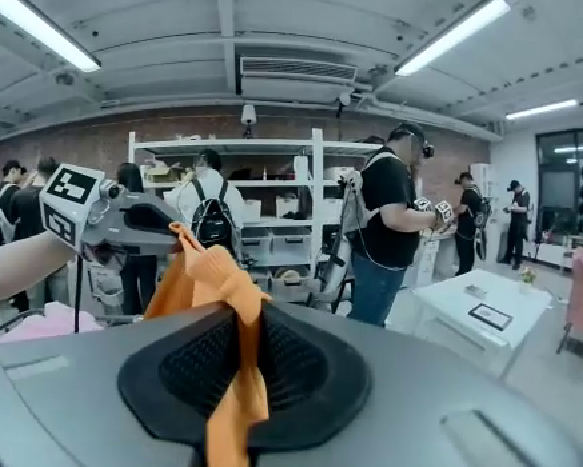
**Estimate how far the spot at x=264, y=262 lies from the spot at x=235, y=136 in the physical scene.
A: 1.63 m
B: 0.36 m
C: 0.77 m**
A

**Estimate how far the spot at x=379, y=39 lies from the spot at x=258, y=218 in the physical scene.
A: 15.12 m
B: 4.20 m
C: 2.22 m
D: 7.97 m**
C

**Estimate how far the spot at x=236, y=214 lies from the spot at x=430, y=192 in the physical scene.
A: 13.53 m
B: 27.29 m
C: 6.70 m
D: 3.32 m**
D

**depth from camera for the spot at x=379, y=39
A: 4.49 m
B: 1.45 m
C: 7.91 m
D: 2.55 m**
B

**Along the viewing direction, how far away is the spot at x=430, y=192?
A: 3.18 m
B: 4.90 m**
A

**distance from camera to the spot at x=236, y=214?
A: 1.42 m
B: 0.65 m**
A

